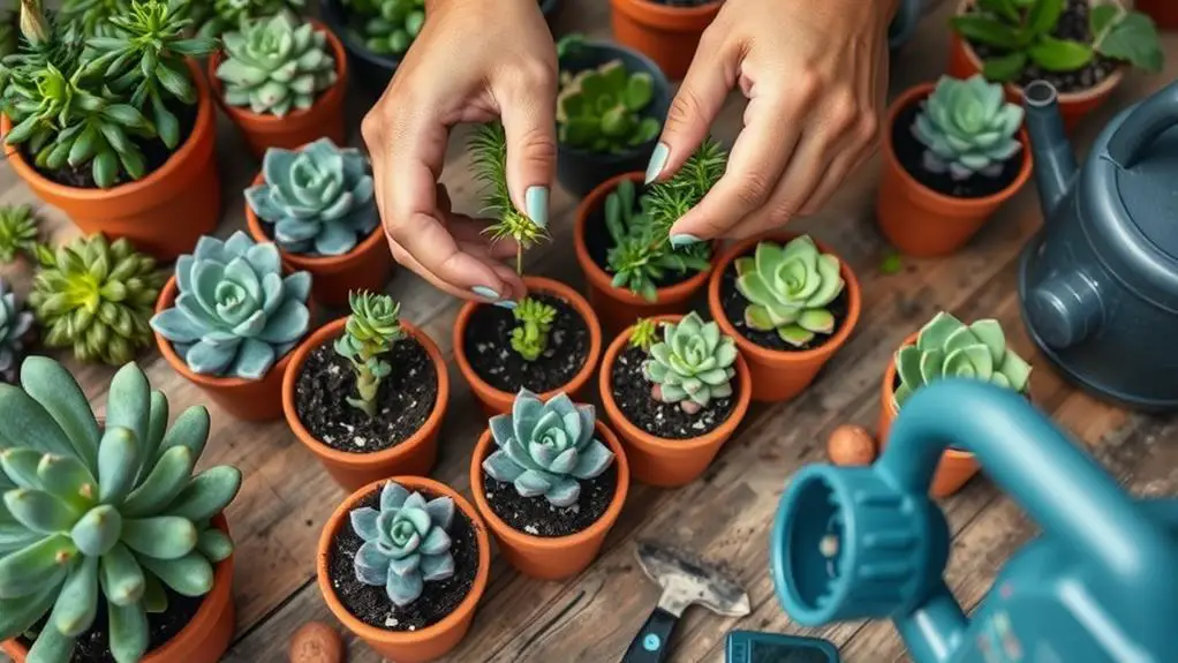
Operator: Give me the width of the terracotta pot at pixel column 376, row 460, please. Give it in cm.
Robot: Roughly 9.0 centimeters.
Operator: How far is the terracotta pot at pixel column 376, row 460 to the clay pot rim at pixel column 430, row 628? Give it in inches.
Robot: I'd say 3.7 inches.
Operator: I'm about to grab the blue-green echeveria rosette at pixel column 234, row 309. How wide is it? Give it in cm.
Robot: 7.9 centimeters
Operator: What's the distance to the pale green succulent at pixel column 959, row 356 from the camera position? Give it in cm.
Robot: The camera is 85.8 centimeters from the pale green succulent at pixel column 959, row 356.
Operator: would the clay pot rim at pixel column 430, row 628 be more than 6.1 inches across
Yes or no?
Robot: No.
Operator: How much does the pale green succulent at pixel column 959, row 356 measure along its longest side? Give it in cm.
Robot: Looks like 6.6 centimeters.
